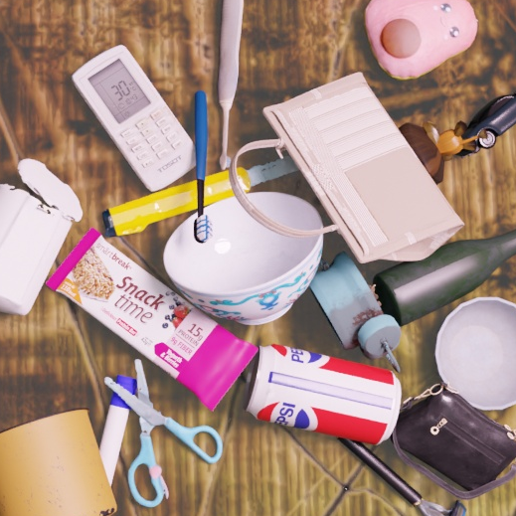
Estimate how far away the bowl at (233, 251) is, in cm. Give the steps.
Edge pixels: (162, 258), (321, 258)
True span across the line of sight ≈ 14.4 cm
Span in pixels = 321 - 162 = 159 px
Focal length ≈ 910 px
Distance = focal length * true span / span in pixels = 910 * 14.4 / 159 = 82.4 cm
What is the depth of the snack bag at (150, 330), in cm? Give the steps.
Edge pixels: (68, 254), (235, 380)
True span across the line of sight ≈ 19.1 cm
Span in pixels = sqrt((235 - 68)^2 + (380 - 254)^2) = 209 px
Distance = focal length * true span / span in pixels = 910 * 19.1 / 209 = 83.2 cm
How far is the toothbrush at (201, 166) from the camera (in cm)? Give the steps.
Edge pixels: (202, 91), (201, 243)
True span across the line of sight ≈ 14.0 cm
Span in pixels = sqrt((202 - 201)^2 + (243 - 91)^2) = 152 px
Distance = focal length * true span / span in pixels = 910 * 14.0 / 152 = 83.8 cm
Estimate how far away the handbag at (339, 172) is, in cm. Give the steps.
Edge pixels: (300, 95), (413, 261)
True span across the line of sight ≈ 17.5 cm
Span in pixels = sqrt((413 - 300)^2 + (261 - 95)^2) = 201 px
Distance = focal length * true span / span in pixels = 910 * 17.5 / 201 = 79.2 cm
